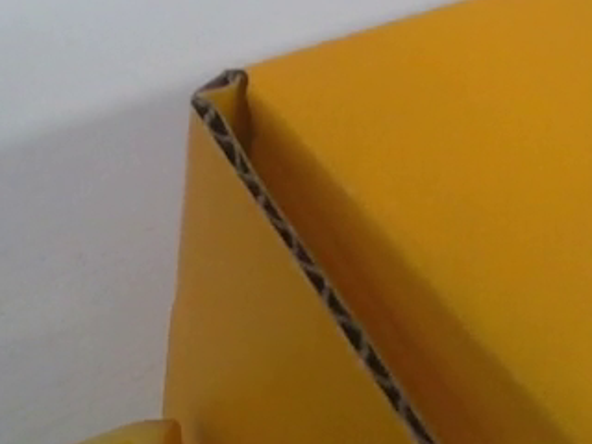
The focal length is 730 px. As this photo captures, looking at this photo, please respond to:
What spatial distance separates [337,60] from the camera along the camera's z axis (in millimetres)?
72

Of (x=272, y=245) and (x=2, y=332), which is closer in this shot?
(x=272, y=245)

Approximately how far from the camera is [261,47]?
0.675 ft

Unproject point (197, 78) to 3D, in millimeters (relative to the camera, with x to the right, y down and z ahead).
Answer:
(-27, -39, 193)

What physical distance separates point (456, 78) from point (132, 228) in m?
0.106

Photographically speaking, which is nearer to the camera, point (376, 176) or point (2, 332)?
point (376, 176)

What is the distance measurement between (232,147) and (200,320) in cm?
2.5

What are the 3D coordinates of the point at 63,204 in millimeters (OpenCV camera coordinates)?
(-53, -4, 162)

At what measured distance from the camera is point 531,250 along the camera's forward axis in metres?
0.062

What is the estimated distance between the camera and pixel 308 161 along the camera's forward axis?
0.066 metres

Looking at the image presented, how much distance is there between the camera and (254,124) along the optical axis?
70 mm

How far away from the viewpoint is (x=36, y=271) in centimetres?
15.2

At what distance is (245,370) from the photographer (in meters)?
0.078

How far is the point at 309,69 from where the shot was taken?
0.233ft

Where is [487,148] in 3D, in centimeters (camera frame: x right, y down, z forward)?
(1.8, -0.7, 6.8)

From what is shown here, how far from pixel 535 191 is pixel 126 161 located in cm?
12.4

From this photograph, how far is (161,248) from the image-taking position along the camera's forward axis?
0.535 feet
